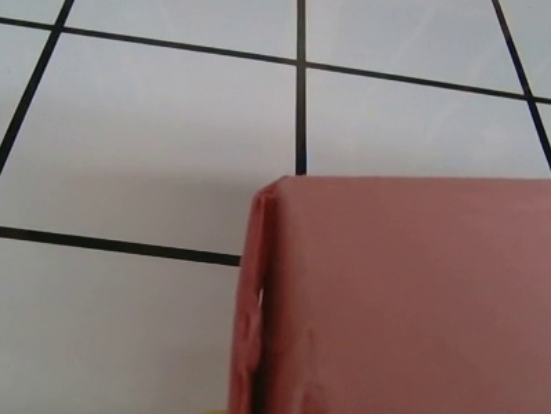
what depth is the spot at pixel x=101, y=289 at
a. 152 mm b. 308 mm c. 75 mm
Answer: a.
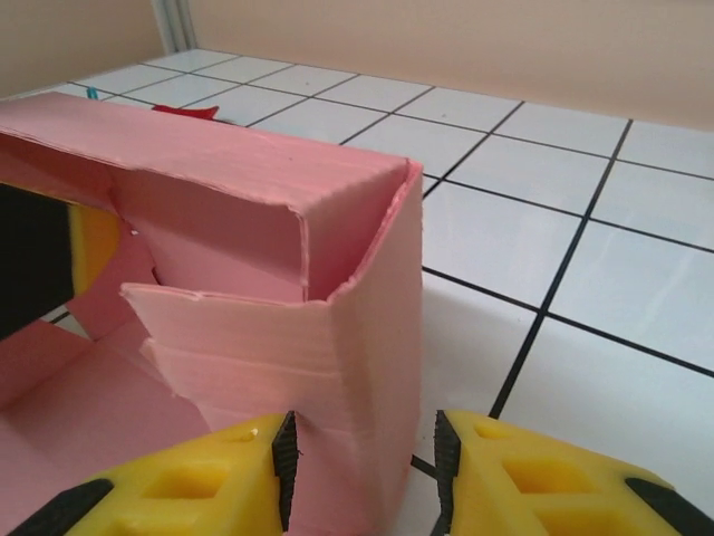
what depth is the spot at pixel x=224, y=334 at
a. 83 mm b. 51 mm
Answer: a.
